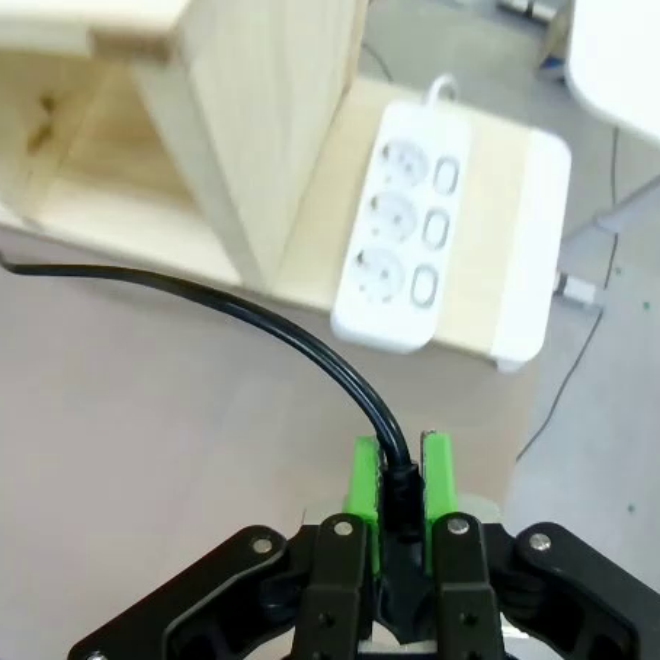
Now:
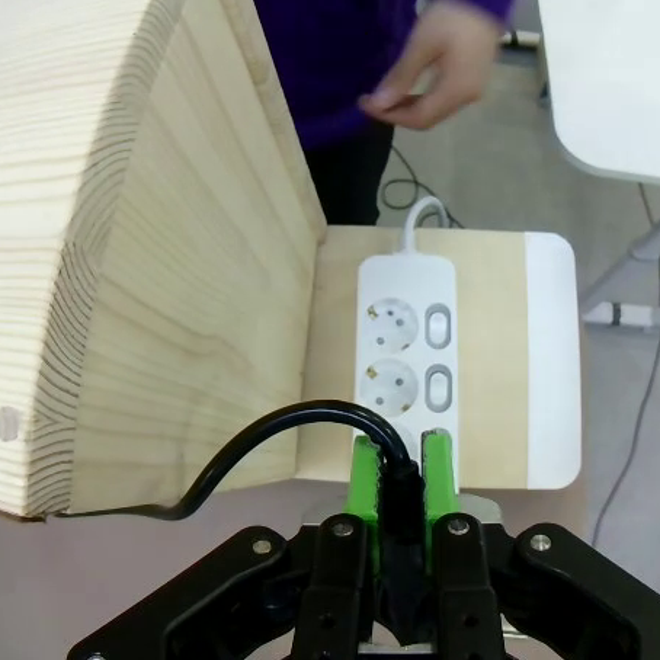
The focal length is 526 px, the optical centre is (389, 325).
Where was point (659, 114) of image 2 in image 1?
out of view
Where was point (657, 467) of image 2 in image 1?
[571, 438]
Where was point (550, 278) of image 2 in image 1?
[546, 174]
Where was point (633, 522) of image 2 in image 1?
[537, 486]
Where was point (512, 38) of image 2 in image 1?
[528, 7]
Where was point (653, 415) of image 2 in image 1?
[577, 387]
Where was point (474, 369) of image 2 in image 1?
[464, 231]
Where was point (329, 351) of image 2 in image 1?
[332, 182]
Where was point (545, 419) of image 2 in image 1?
[520, 293]
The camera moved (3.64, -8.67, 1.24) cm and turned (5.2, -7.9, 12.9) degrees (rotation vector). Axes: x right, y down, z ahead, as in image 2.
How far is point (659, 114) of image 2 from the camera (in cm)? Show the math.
Match in image 1: out of view, so can't triangulate
Depth by eye ≈ 50.8 cm
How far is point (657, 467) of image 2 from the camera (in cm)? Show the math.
Match in image 1: (571, 438)
Lens distortion: too large to triangulate
Depth by eye ≈ 123.0 cm
